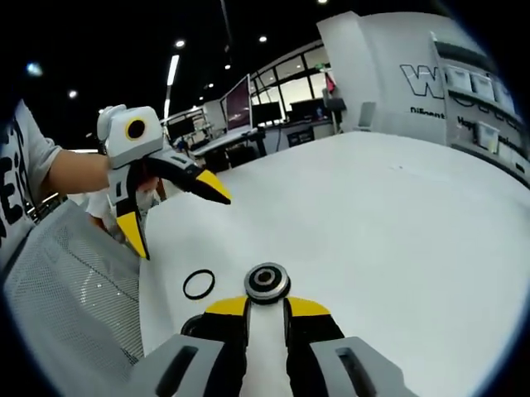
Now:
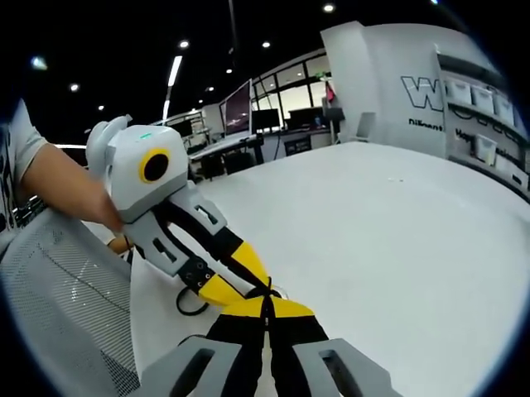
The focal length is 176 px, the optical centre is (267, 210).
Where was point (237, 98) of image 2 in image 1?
[237, 94]
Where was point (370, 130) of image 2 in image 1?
[372, 119]
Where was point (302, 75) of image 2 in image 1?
[301, 67]
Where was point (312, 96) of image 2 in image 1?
[313, 87]
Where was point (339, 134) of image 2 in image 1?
[342, 124]
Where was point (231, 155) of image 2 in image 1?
[234, 150]
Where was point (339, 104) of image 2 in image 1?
[340, 95]
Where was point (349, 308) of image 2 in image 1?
[352, 289]
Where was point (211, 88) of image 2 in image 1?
[211, 85]
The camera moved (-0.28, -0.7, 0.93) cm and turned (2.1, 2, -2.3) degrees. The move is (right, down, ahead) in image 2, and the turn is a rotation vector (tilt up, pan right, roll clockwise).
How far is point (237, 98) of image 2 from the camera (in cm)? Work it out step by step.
Same point in image 1: (237, 94)
Lens distortion: too large to triangulate
Depth ≈ 64.8 cm
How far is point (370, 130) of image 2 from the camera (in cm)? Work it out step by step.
Same point in image 1: (372, 119)
Lens distortion: too large to triangulate
Depth ≈ 157.7 cm
